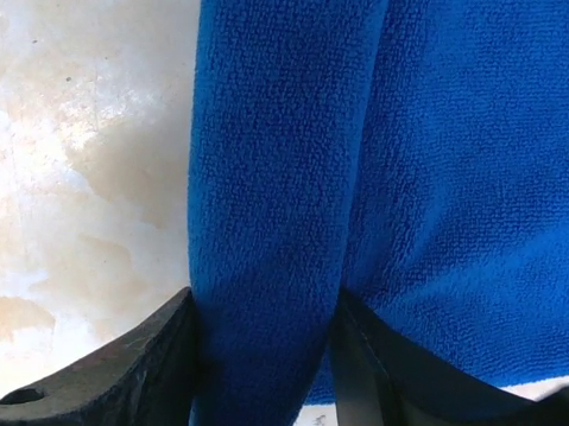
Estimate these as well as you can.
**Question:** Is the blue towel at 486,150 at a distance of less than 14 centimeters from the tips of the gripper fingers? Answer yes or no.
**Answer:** yes

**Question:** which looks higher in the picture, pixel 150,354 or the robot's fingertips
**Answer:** the robot's fingertips

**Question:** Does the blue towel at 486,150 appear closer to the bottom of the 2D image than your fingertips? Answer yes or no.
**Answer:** no

